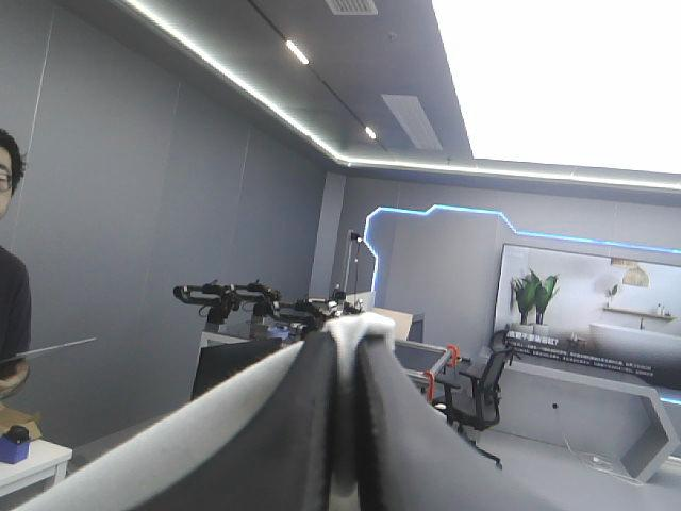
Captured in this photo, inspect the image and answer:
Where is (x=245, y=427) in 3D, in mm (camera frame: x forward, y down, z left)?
(80, 30, 14)

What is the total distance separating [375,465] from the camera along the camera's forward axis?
72 mm

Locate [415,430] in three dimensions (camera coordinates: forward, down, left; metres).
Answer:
(0.079, 0.030, -0.011)

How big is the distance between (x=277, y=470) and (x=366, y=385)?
2.9 centimetres

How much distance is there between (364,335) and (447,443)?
0.131ft

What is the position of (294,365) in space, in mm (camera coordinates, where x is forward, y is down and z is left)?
(100, 26, 9)

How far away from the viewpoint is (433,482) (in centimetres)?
6.5

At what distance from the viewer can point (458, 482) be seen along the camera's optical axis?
6.5cm

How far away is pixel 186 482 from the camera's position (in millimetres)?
64

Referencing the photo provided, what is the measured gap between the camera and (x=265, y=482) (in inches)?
2.52

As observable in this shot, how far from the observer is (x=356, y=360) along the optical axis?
0.104 meters

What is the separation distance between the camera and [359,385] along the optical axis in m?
0.099

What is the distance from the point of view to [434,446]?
75 millimetres

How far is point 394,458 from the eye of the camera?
0.071m

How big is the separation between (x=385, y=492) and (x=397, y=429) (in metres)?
0.017
